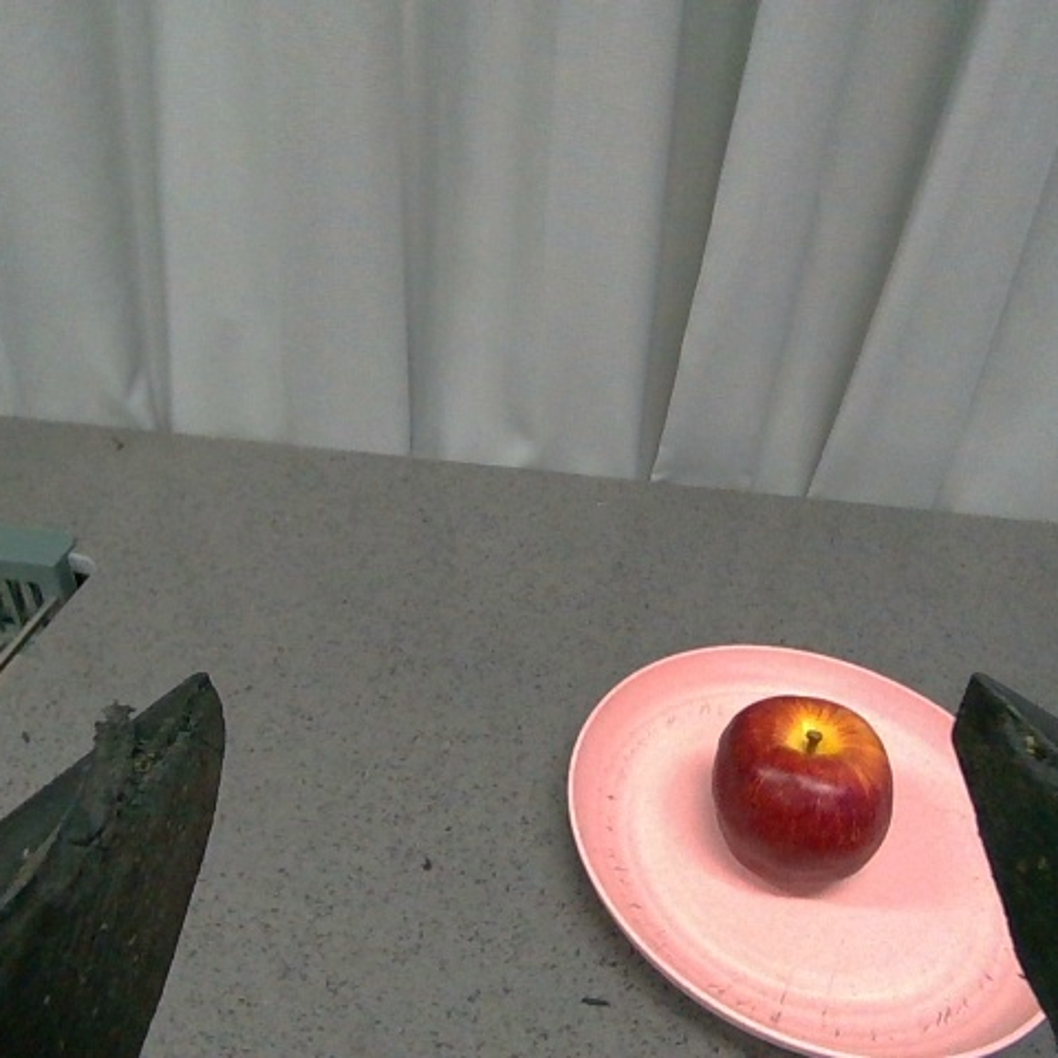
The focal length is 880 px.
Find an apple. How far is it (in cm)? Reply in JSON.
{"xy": [801, 776], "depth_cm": 36.8}
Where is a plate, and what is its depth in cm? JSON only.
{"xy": [889, 964], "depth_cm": 37.4}
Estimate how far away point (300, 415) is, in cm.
74.0
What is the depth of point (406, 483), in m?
0.706
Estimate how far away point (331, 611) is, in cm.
56.7
